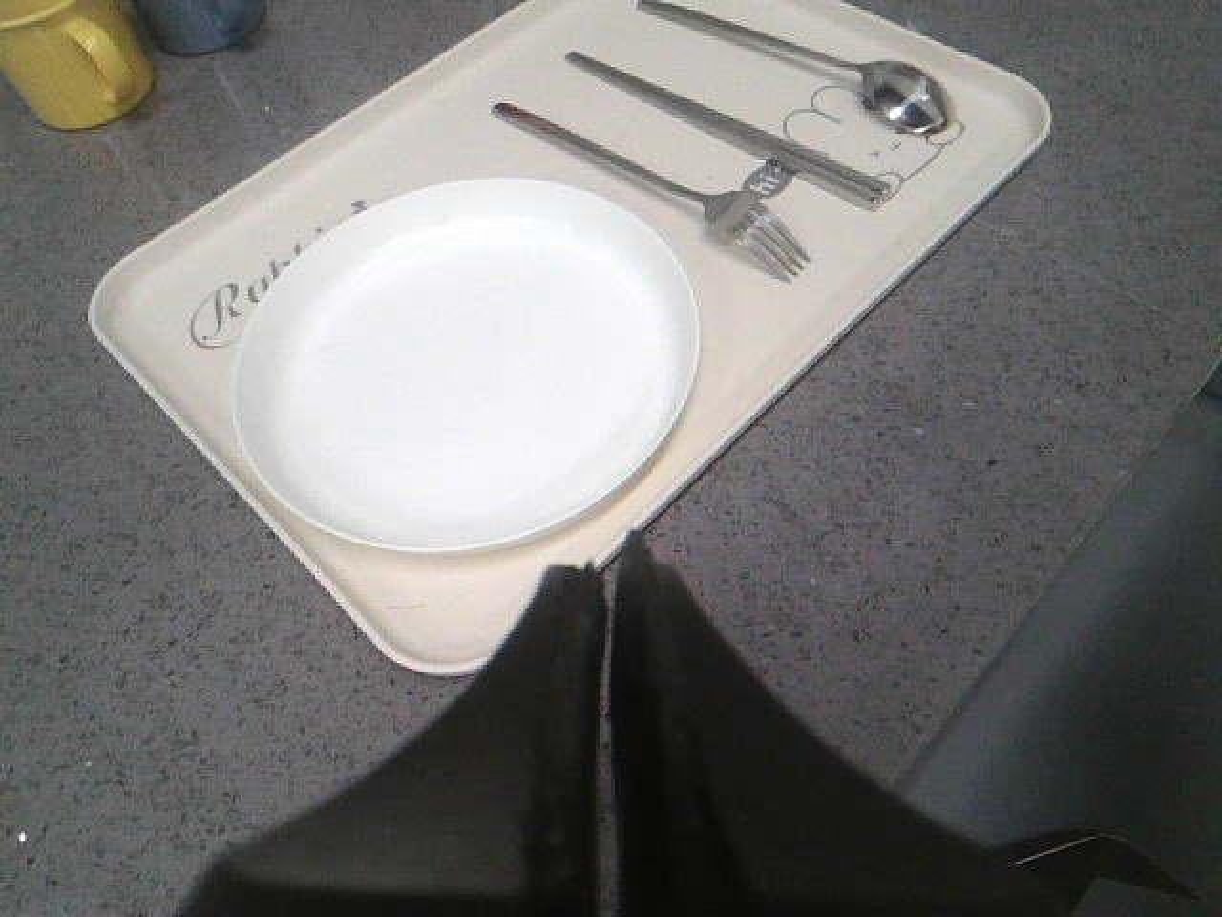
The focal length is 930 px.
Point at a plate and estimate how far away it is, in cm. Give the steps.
Pixel: (468, 363)
Edge pixels: (235, 365), (695, 365)
Size in pixels = 695 - 235 = 460 px
Actual size: about 18.0 cm
Depth = focal length * actual size / size in pixels = 930 * 18.0 / 460 = 36.4 cm
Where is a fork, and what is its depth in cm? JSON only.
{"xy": [736, 214], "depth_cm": 39.8}
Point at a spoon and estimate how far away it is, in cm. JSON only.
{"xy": [902, 94], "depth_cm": 44.4}
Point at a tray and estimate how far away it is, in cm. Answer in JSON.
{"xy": [172, 306], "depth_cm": 41.9}
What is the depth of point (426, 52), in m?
0.517
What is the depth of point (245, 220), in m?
0.447
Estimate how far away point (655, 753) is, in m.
0.081
